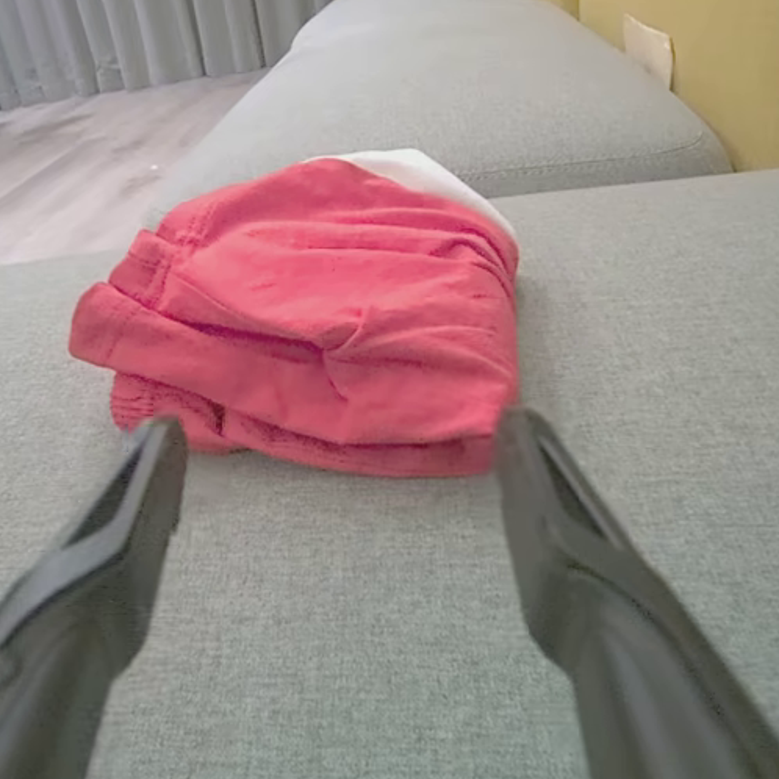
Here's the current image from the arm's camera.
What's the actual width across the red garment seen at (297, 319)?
13.9 cm
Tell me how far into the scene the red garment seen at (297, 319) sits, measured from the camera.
23.8 cm
